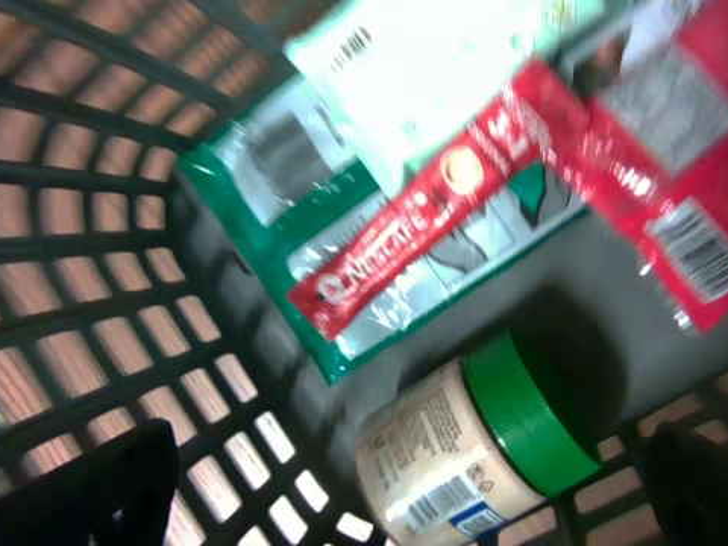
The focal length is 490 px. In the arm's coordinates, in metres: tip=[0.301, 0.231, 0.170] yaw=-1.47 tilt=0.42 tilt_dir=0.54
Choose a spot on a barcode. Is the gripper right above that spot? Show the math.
Barcode: pixel (704, 255)
Spot straight below the gripper: (462, 321)
Gap right in the picture ≈ 0.098 m
Gap up in the picture ≈ 0.035 m
Picture right, in the arm's axes = (cos(yaw), sin(yaw)) = (cos(-1.47), sin(-1.47)) = (0.101, -0.995)
Picture up, in the arm's axes = (-sin(yaw), cos(yaw)) = (0.995, 0.101)
Move = gap right × picture right + gap up × picture up = 0.098 × (0.101, -0.995) + 0.035 × (0.995, 0.101) = (0.045, -0.094) m
New position = tip + move = (0.301, 0.231) + (0.045, -0.094) = (0.346, 0.137) m
Distance to move = √(0.045² + (-0.094)²) = 0.104 m
Lined up (within 0.02 m)? 0.104 ≥ 0.02, so no
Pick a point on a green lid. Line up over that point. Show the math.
Green lid: pixel (505, 373)
Spot straight below the gripper: (462, 321)
Gap right in the picture ≈ 0.021 m
Gap up in the picture ≈ -0.009 m
Picture right, in the arm's axes = (cos(yaw), sin(yaw)) = (cos(-1.47), sin(-1.47)) = (0.101, -0.995)
Picture up, in the arm's axes = (-sin(yaw), cos(yaw)) = (0.995, 0.101)
Move = gap right × picture right + gap up × picture up = 0.021 × (0.101, -0.995) + (-0.009) × (0.995, 0.101) = (-0.007, -0.022) m
New position = tip + move = (0.301, 0.231) + (-0.007, -0.022) = (0.294, 0.209) m
Distance to move = √((-0.007)² + (-0.022)²) = 0.023 m
Already lined up (within 0.02 m)? 0.023 ≥ 0.02, so no
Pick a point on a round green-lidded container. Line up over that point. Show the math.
Round green-lidded container: pixel (469, 449)
Spot straight below the gripper: (462, 321)
Gap right in the picture ≈ 0.008 m
Gap up in the picture ≈ -0.037 m
Picture right, in the arm's axes = (cos(yaw), sin(yaw)) = (cos(-1.47), sin(-1.47)) = (0.101, -0.995)
Picture up, in the arm's axes = (-sin(yaw), cos(yaw)) = (0.995, 0.101)
Move = gap right × picture right + gap up × picture up = 0.008 × (0.101, -0.995) + (-0.037) × (0.995, 0.101) = (-0.036, -0.012) m
New position = tip + move = (0.301, 0.231) + (-0.036, -0.012) = (0.265, 0.219) m
Distance to move = √((-0.036)² + (-0.012)²) = 0.038 m
Already lined up (within 0.02 m)? 0.038 ≥ 0.02, so no
